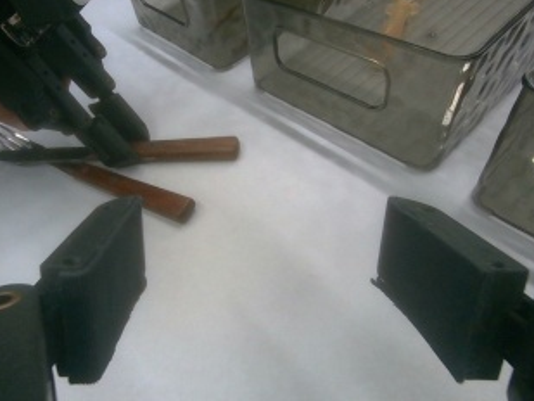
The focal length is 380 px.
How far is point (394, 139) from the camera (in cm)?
21.8
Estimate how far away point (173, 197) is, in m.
0.229
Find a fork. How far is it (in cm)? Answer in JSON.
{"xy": [163, 201], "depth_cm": 22.9}
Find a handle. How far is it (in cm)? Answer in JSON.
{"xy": [208, 147], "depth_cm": 25.1}
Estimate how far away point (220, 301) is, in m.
0.193
